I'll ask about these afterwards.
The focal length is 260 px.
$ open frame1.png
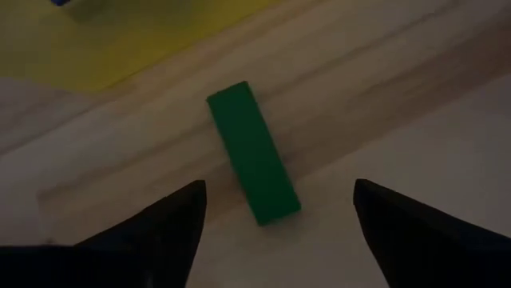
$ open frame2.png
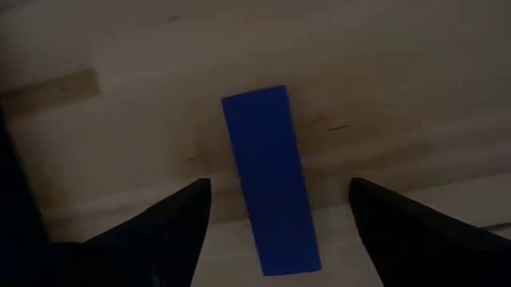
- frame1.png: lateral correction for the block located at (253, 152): left
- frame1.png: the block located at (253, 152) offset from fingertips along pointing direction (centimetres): 4
